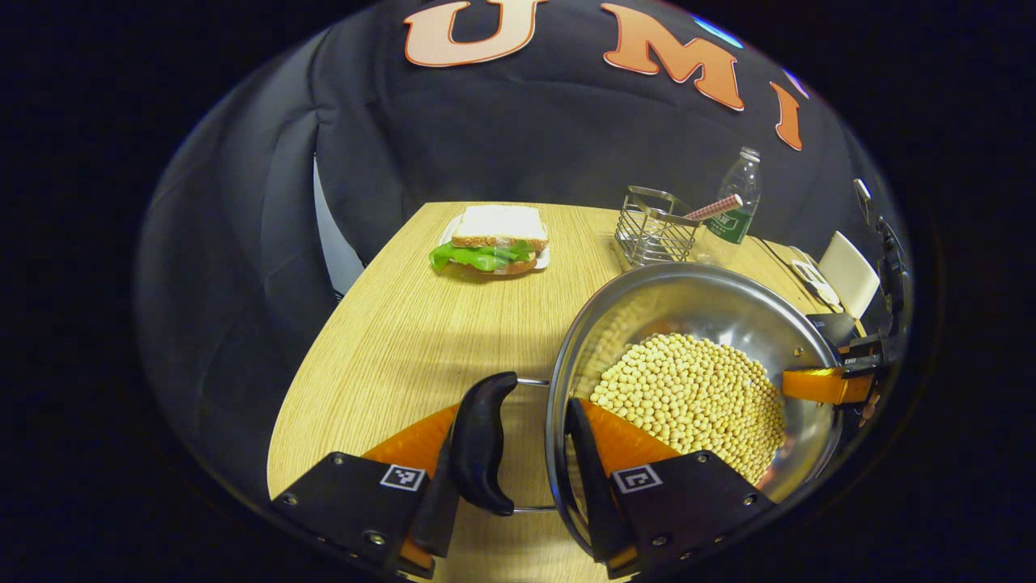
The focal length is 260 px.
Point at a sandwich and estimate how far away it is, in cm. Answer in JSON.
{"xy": [498, 241], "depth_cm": 24.7}
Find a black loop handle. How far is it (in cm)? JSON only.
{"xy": [476, 434], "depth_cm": 10.2}
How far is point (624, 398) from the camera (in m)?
0.160
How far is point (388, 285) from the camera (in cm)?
25.6
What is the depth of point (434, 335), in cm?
20.9
